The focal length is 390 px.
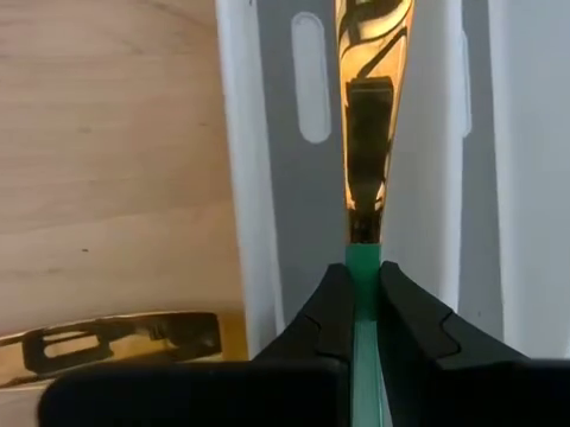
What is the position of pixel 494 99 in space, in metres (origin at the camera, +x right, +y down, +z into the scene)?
(0.083, -0.045, 0.144)

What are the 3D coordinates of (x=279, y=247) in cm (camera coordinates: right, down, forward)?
(-0.1, 1.1, 12.6)

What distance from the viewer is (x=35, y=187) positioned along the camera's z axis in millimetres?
114

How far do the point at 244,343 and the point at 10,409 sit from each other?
0.216ft

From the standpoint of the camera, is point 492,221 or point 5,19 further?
point 492,221

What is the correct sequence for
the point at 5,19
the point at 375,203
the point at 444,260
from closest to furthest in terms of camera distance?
1. the point at 375,203
2. the point at 5,19
3. the point at 444,260

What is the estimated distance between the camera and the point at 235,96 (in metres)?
0.12

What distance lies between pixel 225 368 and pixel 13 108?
111mm

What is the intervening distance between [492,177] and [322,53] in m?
0.08

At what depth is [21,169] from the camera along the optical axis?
113 mm

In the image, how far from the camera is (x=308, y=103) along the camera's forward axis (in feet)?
0.41

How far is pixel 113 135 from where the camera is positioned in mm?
118

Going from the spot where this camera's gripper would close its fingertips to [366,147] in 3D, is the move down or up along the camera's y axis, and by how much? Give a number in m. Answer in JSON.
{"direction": "up", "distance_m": 0.034}

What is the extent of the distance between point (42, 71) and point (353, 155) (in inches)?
3.60

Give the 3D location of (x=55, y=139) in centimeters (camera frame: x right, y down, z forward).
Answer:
(-6.4, -2.1, 11.5)

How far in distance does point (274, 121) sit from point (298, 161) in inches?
0.59

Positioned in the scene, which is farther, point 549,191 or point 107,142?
point 549,191

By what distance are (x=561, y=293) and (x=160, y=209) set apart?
16.3 centimetres

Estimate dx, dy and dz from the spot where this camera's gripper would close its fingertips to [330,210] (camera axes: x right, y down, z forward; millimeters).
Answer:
(-6, -21, 21)

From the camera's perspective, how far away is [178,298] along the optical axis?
0.12m

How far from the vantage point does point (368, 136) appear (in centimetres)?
8.0

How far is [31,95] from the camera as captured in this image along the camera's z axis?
0.372 ft

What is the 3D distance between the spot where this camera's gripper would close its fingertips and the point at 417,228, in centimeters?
4.2

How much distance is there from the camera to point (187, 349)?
12.5 centimetres

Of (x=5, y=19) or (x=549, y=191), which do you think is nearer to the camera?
(x=5, y=19)

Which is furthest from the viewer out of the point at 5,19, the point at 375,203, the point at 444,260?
the point at 444,260

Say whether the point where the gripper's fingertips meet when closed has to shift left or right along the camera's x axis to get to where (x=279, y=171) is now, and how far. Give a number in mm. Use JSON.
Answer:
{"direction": "left", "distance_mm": 23}
